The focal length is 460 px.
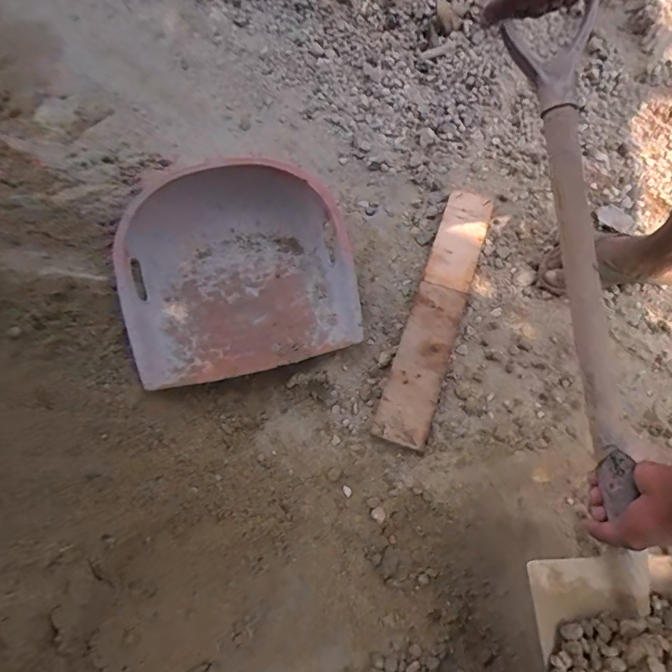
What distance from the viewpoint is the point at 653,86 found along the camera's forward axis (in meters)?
0.909

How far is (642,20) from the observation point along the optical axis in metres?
0.898

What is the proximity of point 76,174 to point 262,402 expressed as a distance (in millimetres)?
676

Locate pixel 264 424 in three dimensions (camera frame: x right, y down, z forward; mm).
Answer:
(-126, 156, 816)

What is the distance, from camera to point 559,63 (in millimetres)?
560

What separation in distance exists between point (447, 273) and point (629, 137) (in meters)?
0.475

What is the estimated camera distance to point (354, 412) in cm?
79.4

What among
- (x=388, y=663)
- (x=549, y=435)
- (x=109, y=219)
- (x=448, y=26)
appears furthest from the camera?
(x=448, y=26)

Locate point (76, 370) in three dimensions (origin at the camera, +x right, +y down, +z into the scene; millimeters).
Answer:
(-430, 57, 768)

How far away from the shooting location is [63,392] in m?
0.740

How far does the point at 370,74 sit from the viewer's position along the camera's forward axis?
3.641 feet

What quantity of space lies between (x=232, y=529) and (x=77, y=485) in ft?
0.751

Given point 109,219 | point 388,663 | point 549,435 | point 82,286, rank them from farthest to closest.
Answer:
point 109,219 > point 82,286 > point 549,435 > point 388,663

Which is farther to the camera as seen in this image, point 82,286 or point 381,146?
point 381,146

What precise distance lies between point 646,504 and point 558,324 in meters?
0.402

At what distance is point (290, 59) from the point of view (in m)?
1.173

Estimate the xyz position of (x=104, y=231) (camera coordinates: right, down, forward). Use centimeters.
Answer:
(-46.7, -21.0, 93.5)

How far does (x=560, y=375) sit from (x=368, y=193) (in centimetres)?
53.1

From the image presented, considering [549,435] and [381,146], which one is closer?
[549,435]

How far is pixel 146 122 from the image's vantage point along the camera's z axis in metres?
1.167

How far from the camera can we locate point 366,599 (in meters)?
0.693

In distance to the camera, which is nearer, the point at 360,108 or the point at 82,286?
the point at 82,286

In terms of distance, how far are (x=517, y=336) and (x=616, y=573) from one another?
1.333ft
